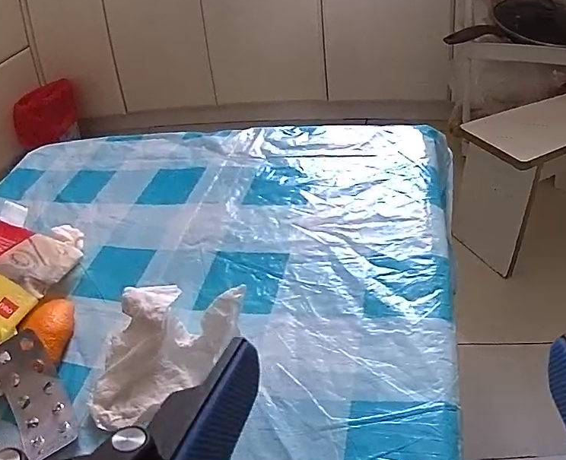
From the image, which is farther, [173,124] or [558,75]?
[173,124]

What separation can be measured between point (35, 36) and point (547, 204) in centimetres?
176.4

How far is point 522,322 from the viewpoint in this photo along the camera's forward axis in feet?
2.398

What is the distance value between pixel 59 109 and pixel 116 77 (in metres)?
0.225

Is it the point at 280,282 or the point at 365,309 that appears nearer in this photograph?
the point at 365,309

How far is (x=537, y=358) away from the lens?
664 mm

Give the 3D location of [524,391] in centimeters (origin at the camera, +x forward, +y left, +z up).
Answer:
(62.7, -36.3, -25.8)

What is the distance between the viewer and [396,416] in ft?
0.694

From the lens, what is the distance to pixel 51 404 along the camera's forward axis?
0.824 ft

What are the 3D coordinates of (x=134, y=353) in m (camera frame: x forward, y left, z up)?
(0.249, 0.086, -0.068)

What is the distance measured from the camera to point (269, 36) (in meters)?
1.304

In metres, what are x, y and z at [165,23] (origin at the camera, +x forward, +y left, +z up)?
(1.352, 0.401, 0.632)

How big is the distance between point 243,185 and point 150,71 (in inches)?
48.85

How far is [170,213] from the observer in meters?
0.394

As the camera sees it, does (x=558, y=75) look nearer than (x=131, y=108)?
Yes

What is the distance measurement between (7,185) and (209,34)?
39.61 inches

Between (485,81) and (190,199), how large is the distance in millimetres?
892

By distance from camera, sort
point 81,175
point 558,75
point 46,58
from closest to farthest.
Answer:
point 81,175 → point 558,75 → point 46,58

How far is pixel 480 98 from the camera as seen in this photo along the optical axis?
1.024 metres

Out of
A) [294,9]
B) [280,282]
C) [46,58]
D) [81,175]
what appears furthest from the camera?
[46,58]

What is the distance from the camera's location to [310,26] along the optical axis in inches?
49.22

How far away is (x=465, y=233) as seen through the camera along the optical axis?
0.897 m

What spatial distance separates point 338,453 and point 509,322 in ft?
2.140
